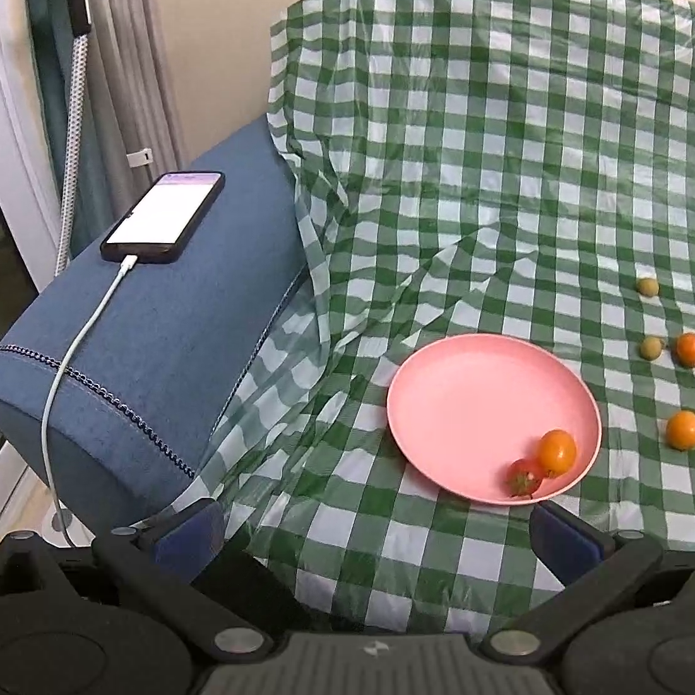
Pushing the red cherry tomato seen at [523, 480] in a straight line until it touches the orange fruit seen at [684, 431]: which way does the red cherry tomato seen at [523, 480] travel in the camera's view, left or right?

Right

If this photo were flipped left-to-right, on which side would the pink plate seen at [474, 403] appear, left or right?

Left

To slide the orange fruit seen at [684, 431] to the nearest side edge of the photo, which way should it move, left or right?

Right

